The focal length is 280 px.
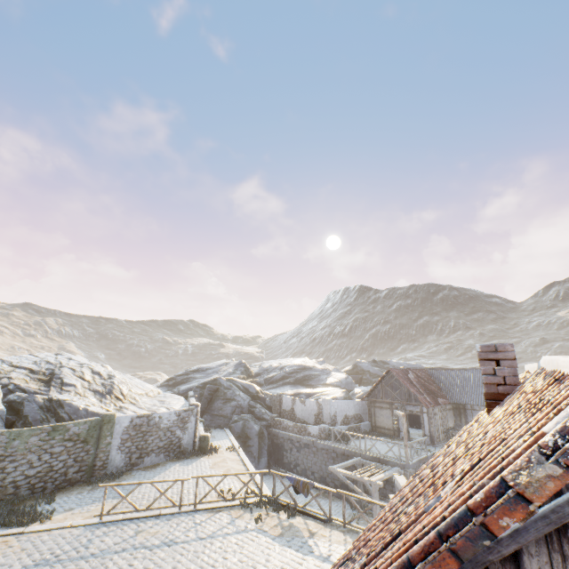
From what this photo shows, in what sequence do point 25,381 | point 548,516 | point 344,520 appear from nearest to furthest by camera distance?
1. point 548,516
2. point 344,520
3. point 25,381

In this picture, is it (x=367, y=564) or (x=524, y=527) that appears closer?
(x=524, y=527)

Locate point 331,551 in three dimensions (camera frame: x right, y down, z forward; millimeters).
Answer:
(1560, 8928, 9508)

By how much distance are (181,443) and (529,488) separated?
21.9 meters

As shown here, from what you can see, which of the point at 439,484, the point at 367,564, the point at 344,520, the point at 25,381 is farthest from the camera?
the point at 25,381

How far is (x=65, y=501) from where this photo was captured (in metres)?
12.6

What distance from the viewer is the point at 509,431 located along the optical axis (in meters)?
2.04

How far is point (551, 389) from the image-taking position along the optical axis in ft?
7.25

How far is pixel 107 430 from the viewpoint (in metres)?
15.6

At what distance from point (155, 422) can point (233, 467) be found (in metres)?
5.60

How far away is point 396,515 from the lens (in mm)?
3350

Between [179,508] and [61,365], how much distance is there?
60.3ft

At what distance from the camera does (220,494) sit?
12.5m

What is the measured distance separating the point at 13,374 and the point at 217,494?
55.7ft

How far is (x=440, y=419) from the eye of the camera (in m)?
24.4

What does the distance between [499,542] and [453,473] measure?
31.1 inches

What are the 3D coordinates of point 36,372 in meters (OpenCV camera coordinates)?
(-18.78, 6.62, 21.50)

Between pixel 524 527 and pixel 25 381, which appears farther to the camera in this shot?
pixel 25 381

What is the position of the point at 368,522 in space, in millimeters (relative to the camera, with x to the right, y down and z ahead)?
(3098, 8771, 10492)

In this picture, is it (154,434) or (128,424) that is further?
(154,434)

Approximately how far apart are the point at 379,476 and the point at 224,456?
992cm

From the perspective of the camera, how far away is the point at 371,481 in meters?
16.2

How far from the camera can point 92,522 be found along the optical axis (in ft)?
35.7
